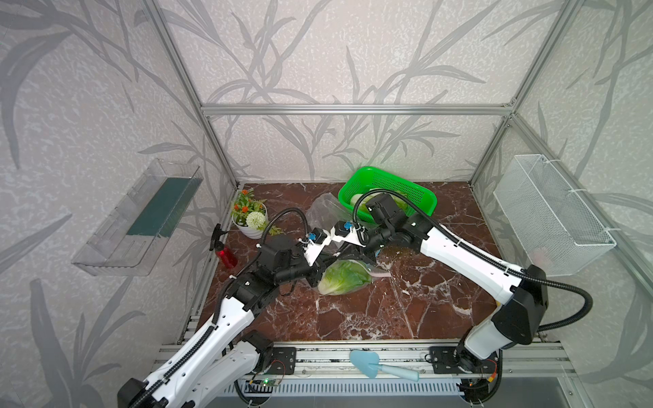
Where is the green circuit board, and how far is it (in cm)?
(264, 382), 71.6 cm
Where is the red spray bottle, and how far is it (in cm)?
(229, 260), 91.6 cm
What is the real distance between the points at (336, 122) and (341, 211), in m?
0.367
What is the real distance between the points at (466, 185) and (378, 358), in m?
0.878
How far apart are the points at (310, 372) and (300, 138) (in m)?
0.855
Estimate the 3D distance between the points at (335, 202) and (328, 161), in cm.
24.0
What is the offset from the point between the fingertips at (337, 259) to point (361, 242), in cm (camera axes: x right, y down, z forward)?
6.1, -6.2, -9.2
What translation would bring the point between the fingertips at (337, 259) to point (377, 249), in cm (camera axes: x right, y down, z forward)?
10.6, -4.1, -6.4
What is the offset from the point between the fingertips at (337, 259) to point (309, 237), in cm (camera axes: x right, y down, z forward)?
-6.4, -7.8, -11.2
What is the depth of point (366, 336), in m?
0.800
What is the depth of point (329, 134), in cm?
106.6
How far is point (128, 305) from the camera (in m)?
0.667
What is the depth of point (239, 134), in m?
1.062
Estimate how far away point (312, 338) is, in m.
0.795
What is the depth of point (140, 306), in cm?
71.1
